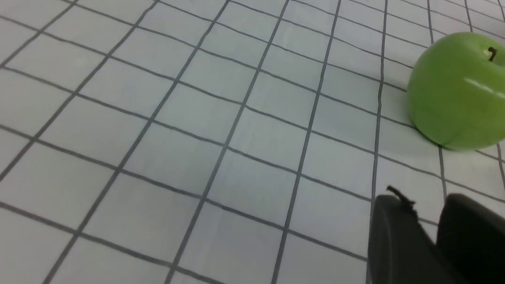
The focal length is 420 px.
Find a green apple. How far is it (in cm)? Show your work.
Location: (469, 91)
Endpoints: (438, 144), (500, 43)
Size in the image = √((500 - 438)² + (144 - 43)²) = 119 px
Physical size ≈ 8.0 cm
Depth = focal length × physical size / size in the image = 420 × 8.0 / 119 = 28.2 cm
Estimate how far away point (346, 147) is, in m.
0.287
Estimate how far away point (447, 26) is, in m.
0.445
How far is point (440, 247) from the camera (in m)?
0.110
